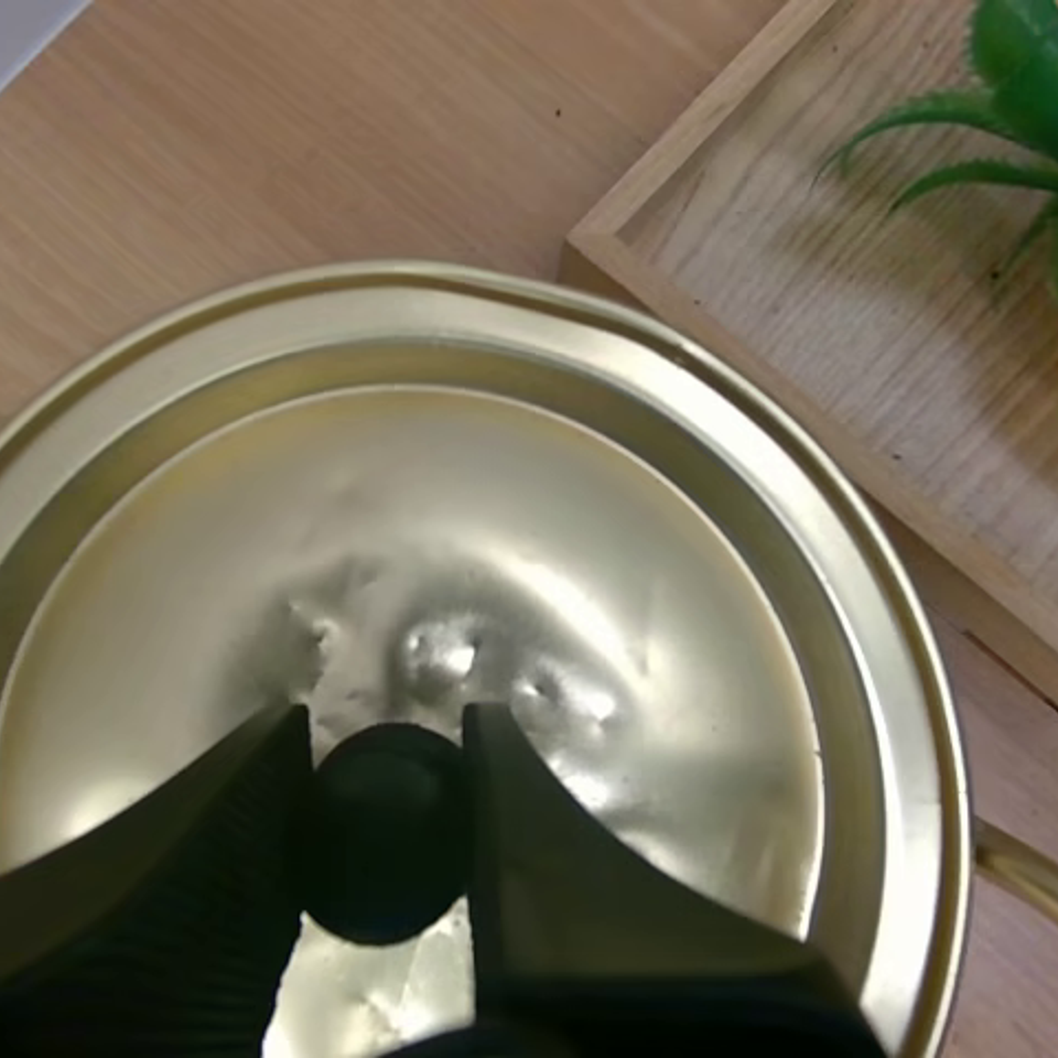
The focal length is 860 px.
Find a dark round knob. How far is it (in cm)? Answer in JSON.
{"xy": [382, 867], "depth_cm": 11.3}
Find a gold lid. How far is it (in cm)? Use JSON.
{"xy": [446, 552], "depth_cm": 14.1}
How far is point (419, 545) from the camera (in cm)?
14.1
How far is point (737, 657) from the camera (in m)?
0.139
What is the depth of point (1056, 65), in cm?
15.6
